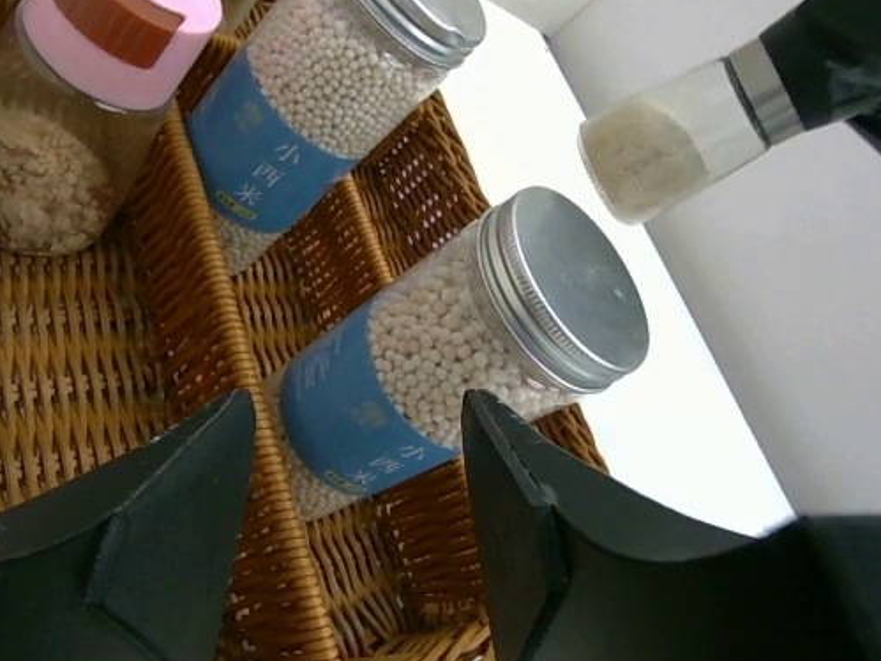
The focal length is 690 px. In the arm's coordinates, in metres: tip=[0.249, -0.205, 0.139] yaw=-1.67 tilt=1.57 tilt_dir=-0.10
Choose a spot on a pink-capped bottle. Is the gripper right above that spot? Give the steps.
Pink-capped bottle: pixel (75, 71)
Where the gripper would land: (123, 561)
Gap right in the picture ≈ -0.076 m
Gap up in the picture ≈ 0.098 m
Picture right, in the arm's axes = (cos(yaw), sin(yaw)) = (cos(-1.67), sin(-1.67)) = (-0.099, -0.995)
Picture up, in the arm's axes = (-sin(yaw), cos(yaw)) = (0.995, -0.099)
Move = gap right × picture right + gap up × picture up = -0.076 × (-0.099, -0.995) + 0.098 × (0.995, -0.099) = (0.105, 0.066) m
Target = tip + move = (0.249, -0.205) + (0.105, 0.066) = (0.354, -0.139) m
Length of the move = √(0.105² + 0.066²) = 0.124 m
Lined up (within 0.02 m)? 0.124 ≥ 0.02, so no
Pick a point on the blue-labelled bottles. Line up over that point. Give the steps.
Blue-labelled bottles: pixel (339, 91)
Where the gripper would land: (123, 561)
Gap right in the picture ≈ -0.007 m (measured parallel to the ground, though from here the point appears right of the landing spot)
Gap up in the picture ≈ 0.119 m
Picture right, in the arm's axes = (cos(yaw), sin(yaw)) = (cos(-1.67), sin(-1.67)) = (-0.099, -0.995)
Picture up, in the arm's axes = (-sin(yaw), cos(yaw)) = (0.995, -0.099)
Move = gap right × picture right + gap up × picture up = -0.007 × (-0.099, -0.995) + 0.119 × (0.995, -0.099) = (0.119, -0.005) m
Target = tip + move = (0.249, -0.205) + (0.119, -0.005) = (0.368, -0.210) m
Length of the move = √(0.119² + (-0.005)²) = 0.119 m
Lined up before moving (within 0.02 m)? 0.119 ≥ 0.02, so no
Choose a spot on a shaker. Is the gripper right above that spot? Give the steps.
Shaker: pixel (664, 151)
Where the gripper would land: (123, 561)
Gap right in the picture ≈ 0.148 m
Gap up in the picture ≈ 0.182 m
Picture right, in the arm's axes = (cos(yaw), sin(yaw)) = (cos(-1.67), sin(-1.67)) = (-0.099, -0.995)
Picture up, in the arm's axes = (-sin(yaw), cos(yaw)) = (0.995, -0.099)
Move = gap right × picture right + gap up × picture up = 0.148 × (-0.099, -0.995) + 0.182 × (0.995, -0.099) = (0.166, -0.165) m
Target = tip + move = (0.249, -0.205) + (0.166, -0.165) = (0.415, -0.370) m
Length of the move = √(0.166² + (-0.165)²) = 0.234 m
Lined up (within 0.02 m)? 0.234 ≥ 0.02, so no
